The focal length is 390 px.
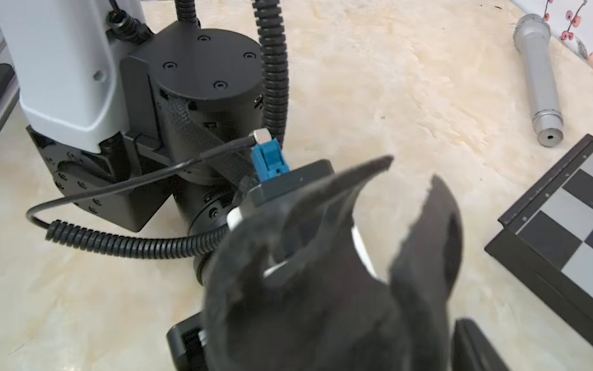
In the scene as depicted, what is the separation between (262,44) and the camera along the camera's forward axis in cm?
14.8

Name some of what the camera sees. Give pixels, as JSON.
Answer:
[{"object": "forked clip", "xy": [334, 303]}]

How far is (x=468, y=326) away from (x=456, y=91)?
0.404 m

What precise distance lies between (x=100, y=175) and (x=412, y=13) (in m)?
0.496

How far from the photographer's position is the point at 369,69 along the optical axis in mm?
469

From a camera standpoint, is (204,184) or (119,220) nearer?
(204,184)

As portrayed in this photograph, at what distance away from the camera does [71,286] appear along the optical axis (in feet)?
1.029

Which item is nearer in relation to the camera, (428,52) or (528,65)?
(528,65)

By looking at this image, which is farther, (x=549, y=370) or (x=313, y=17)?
(x=313, y=17)

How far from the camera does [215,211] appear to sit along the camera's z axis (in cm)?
23.5

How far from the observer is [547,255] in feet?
0.848

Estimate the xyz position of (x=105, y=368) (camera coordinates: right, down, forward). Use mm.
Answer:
(-111, 100, 277)

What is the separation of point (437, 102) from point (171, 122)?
32.0 cm

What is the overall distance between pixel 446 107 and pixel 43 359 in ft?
1.279

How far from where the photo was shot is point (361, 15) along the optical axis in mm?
558

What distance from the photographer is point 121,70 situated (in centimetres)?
21.0

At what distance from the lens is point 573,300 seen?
0.250 meters

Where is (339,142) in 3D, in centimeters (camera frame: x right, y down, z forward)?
(4.6, -4.2, 39.2)
